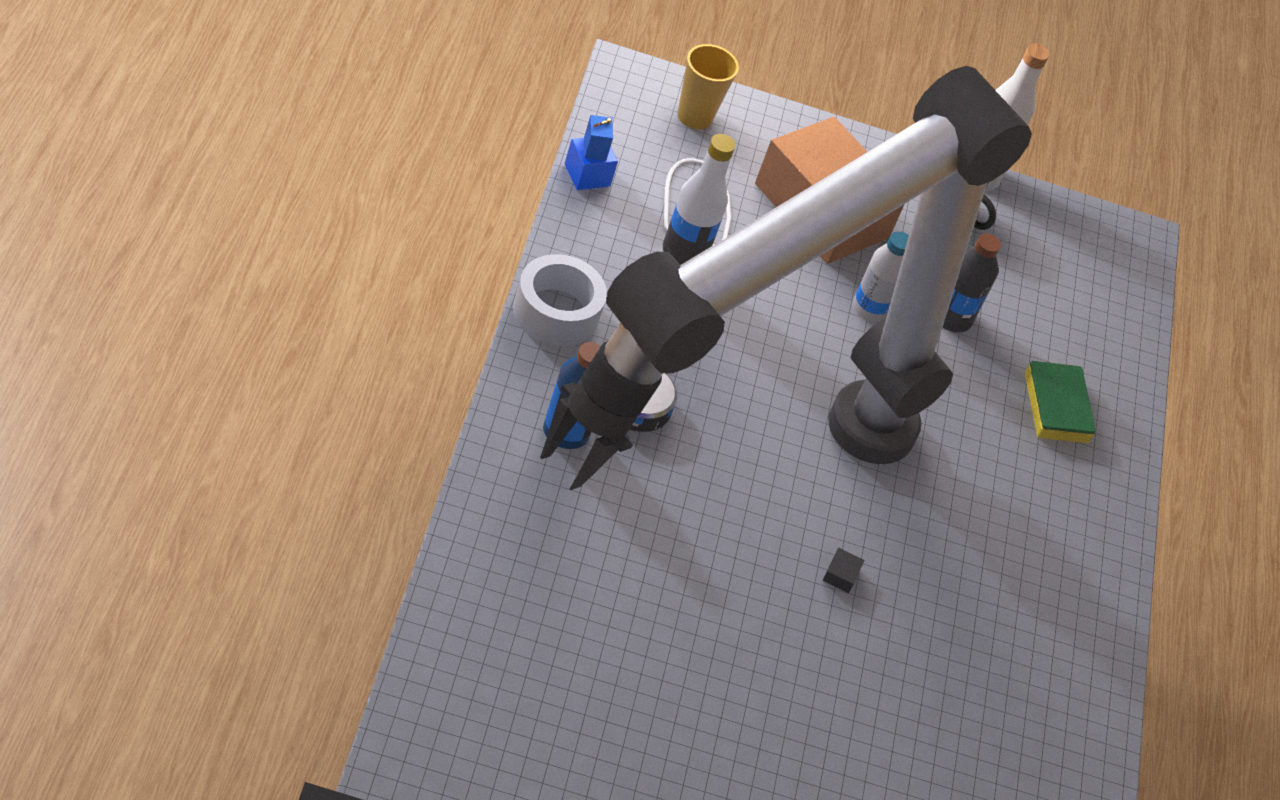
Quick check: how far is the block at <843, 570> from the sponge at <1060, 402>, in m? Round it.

0.4 m

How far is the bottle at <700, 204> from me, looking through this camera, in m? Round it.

2.8 m

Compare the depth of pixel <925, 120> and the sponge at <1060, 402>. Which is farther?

The sponge at <1060, 402>

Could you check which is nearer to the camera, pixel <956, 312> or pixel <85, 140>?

Pixel <956, 312>

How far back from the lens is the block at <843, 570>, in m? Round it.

2.7 m

